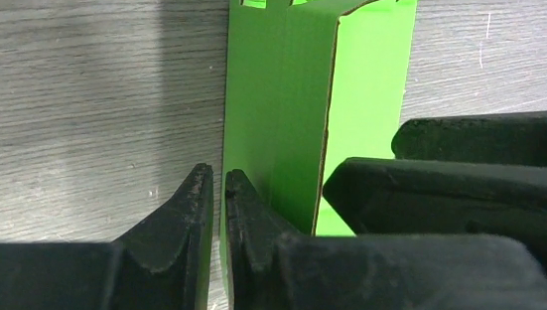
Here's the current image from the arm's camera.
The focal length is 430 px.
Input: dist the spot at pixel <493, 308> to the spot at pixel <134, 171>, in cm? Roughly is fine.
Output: 17
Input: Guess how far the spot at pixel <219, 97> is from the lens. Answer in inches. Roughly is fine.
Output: 8
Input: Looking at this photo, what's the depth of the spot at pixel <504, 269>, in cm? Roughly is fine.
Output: 4
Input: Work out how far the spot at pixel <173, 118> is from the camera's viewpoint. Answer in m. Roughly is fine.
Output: 0.19
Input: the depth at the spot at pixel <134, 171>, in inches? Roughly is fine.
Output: 7
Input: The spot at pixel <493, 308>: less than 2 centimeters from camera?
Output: no
